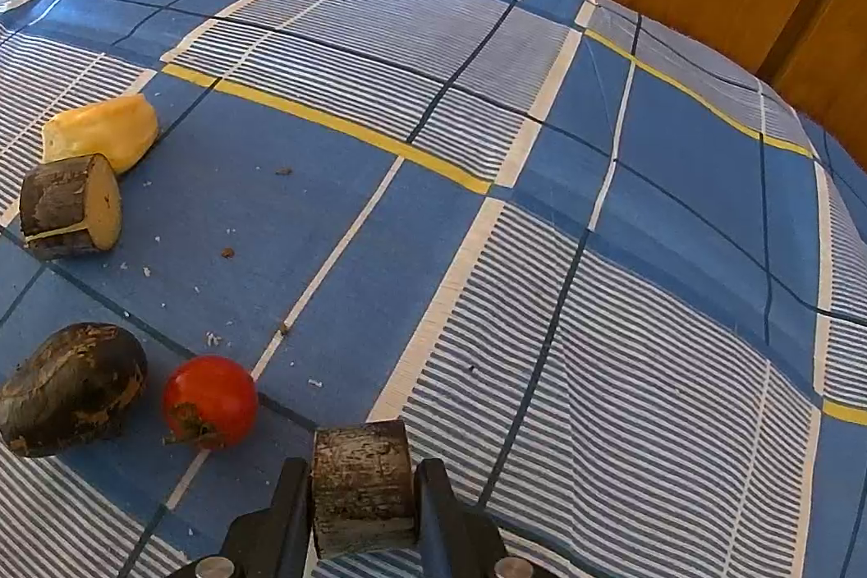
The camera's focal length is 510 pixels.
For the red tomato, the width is 0.026 m.
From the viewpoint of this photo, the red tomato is 0.123 m away.
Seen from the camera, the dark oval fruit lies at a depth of 0.108 m.
